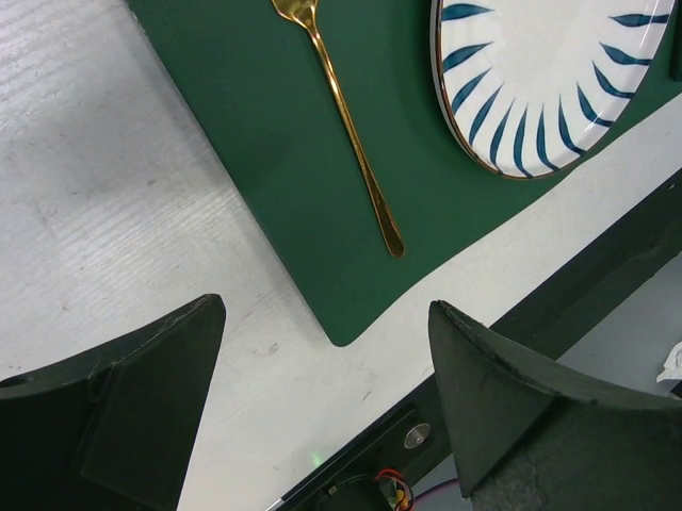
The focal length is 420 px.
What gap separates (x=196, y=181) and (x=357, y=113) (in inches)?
3.64

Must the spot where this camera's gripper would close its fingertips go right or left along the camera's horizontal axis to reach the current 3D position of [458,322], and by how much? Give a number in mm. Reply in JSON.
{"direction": "right", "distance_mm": 38}

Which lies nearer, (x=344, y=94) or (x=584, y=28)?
(x=344, y=94)

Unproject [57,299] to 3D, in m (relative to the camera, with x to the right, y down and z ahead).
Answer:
(-0.134, 0.019, 0.198)

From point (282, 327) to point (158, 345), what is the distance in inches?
6.78

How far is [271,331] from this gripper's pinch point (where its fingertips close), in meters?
0.12

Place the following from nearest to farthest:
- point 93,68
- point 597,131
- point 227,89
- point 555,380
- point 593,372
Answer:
point 555,380 < point 93,68 < point 227,89 < point 597,131 < point 593,372

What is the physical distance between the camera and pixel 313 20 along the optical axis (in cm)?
19.5

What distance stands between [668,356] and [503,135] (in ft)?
1.98

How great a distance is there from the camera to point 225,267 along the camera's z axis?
0.23 meters

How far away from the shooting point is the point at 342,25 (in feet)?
0.67

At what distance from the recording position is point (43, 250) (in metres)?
0.19

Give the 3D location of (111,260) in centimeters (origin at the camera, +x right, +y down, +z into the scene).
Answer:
(-11.0, 0.0, 20.2)

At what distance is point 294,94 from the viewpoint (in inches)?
8.12

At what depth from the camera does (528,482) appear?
0.07 m

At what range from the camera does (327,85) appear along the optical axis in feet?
0.70

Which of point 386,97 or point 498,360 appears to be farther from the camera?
point 386,97

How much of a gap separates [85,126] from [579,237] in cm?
39.1

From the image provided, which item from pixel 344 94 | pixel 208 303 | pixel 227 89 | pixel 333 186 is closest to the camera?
pixel 208 303

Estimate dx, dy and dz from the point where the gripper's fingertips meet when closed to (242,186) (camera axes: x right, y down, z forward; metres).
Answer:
(-0.044, -0.055, 0.064)

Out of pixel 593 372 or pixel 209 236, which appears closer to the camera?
pixel 209 236

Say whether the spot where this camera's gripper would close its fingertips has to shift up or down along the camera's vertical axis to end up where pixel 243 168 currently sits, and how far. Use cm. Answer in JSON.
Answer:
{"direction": "up", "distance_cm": 6.3}

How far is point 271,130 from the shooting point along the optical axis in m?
0.21

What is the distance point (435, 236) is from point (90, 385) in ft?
0.82

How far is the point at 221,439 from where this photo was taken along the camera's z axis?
0.934 feet

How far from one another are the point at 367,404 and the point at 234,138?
0.24 m

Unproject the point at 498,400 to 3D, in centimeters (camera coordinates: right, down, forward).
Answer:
(3.2, 2.8, 8.4)
